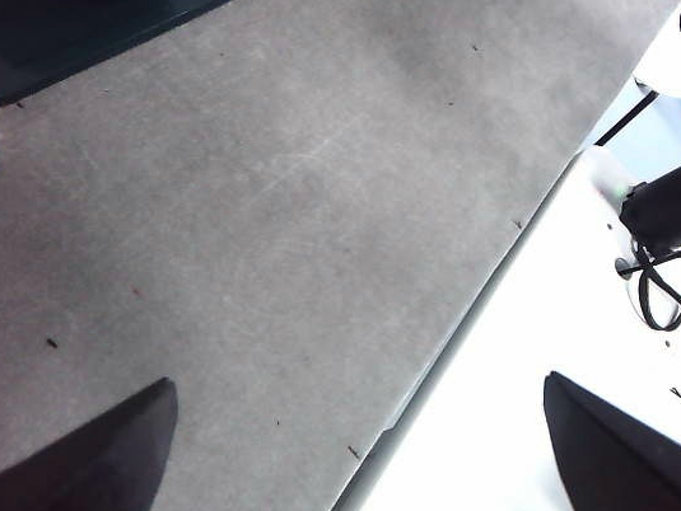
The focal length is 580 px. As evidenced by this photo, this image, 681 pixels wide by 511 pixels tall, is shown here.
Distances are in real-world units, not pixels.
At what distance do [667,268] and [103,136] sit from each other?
0.459m

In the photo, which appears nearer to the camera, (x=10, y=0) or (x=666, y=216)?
(x=10, y=0)

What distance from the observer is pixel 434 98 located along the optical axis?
1.443 ft

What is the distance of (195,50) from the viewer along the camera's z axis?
0.354 m

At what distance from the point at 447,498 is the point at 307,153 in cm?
22.3

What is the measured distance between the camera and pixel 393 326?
353mm

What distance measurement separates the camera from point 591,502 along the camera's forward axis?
100 mm

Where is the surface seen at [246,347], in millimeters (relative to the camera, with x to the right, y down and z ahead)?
(-49, 49, 306)

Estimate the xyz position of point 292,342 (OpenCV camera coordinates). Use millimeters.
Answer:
(-27, 48, 319)

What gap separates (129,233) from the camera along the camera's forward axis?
299 millimetres

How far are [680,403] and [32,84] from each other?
0.492m

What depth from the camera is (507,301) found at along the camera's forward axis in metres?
0.401

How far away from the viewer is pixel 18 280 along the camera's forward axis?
26.8cm

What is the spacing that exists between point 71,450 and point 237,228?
0.786ft

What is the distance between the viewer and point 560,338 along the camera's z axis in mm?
412

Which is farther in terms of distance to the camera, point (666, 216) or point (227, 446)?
point (666, 216)

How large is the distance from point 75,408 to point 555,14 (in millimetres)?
540

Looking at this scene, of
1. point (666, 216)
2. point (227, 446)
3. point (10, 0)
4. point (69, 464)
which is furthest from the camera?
point (666, 216)

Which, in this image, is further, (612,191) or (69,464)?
(612,191)

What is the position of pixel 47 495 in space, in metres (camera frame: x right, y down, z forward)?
(-0.040, 0.033, 0.082)

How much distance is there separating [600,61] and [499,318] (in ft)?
1.095

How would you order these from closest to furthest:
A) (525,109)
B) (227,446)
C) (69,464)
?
(69,464)
(227,446)
(525,109)

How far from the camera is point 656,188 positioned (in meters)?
0.468
